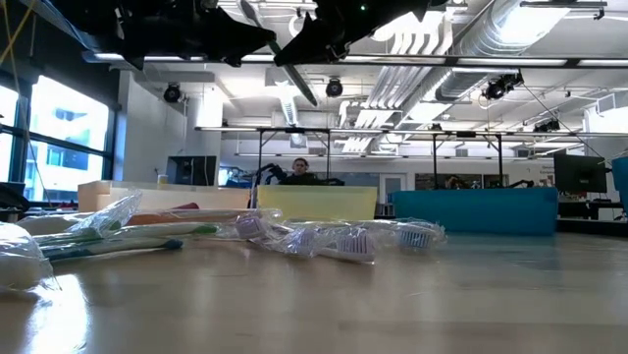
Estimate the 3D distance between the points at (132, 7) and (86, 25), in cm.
7.3
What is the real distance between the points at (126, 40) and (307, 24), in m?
0.26
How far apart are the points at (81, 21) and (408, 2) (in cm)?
42.6
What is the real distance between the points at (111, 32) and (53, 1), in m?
0.07
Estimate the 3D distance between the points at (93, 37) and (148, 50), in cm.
6.6
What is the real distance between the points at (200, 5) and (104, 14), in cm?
12.3
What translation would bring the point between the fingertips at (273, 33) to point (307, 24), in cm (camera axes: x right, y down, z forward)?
4.9, -0.2, -2.5
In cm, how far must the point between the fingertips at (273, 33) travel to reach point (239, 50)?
5.6
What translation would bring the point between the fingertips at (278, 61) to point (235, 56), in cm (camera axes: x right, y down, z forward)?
-6.5, -1.1, 1.1
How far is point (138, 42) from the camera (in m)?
0.45
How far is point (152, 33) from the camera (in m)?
0.44
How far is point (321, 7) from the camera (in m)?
0.36
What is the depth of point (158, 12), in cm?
47.4
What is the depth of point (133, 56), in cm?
46.1
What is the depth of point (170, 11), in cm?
44.1
